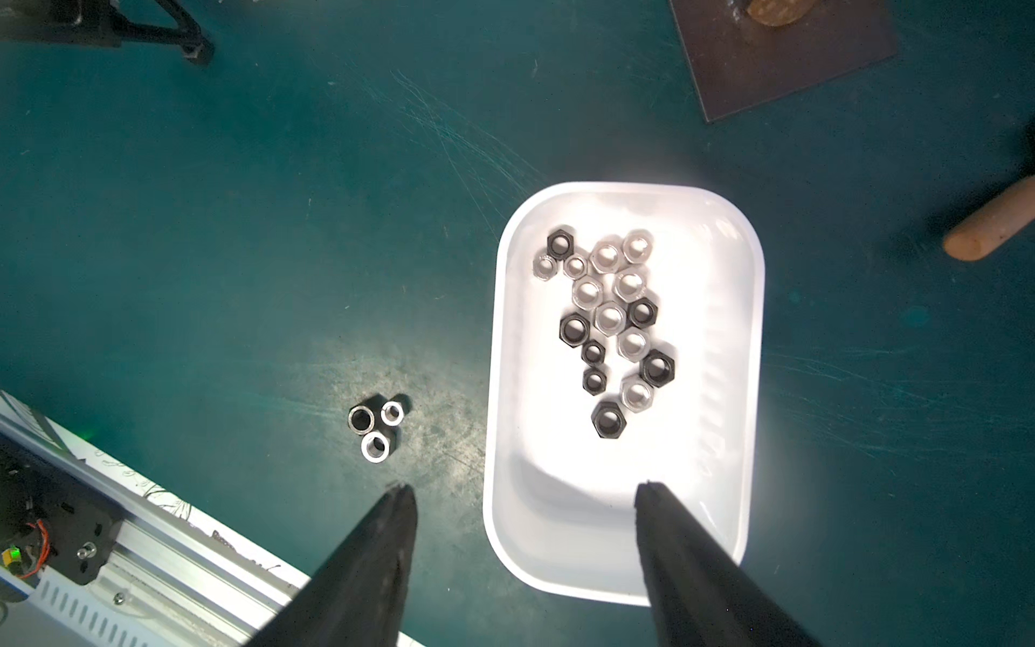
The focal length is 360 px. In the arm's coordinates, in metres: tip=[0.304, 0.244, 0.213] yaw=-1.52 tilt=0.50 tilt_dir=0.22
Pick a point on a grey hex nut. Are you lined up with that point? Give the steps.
Grey hex nut: pixel (573, 322)
Spot straight below the gripper: (539, 388)
Offset right in the image ~ 0.027 m
Offset up in the image ~ 0.051 m
Image right, in the arm's axes = (cos(yaw), sin(yaw)) = (cos(-1.52), sin(-1.52)) = (0.051, -0.999)
Image up, in the arm's axes = (-sin(yaw), cos(yaw)) = (0.999, 0.051)
Move = offset right * image right + offset up * image up = 0.027 * (0.051, -0.999) + 0.051 * (0.999, 0.051) = (0.052, -0.024) m
Target = tip + move = (0.304, 0.244) + (0.052, -0.024) = (0.356, 0.220) m
Distance to move = sqrt(0.052**2 + (-0.024)**2) = 0.057 m
Lined up (within 0.02 m)? 0.057 >= 0.02, so no
